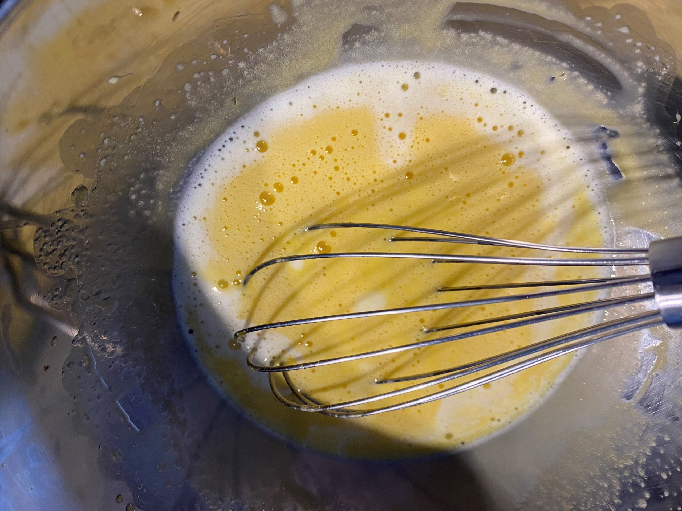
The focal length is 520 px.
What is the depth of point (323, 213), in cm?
19.6
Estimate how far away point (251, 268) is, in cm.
19.9
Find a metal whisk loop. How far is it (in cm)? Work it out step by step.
Position in the image: (422, 309)
Endpoints: (248, 357), (647, 279)
Apparent size = √((647 - 248)² + (357 - 279)²) = 407 px
Actual size ≈ 11.7 cm
Depth = focal length × actual size / apparent size = 520 × 11.7 / 407 = 14.9 cm
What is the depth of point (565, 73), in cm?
19.6
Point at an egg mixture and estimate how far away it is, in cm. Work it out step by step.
Position in the image: (378, 180)
Endpoints: (194, 351), (572, 140)
Apparent size = √((572 - 194)² + (351 - 140)²) = 433 px
Actual size ≈ 16.6 cm
Depth = focal length × actual size / apparent size = 520 × 16.6 / 433 = 19.9 cm
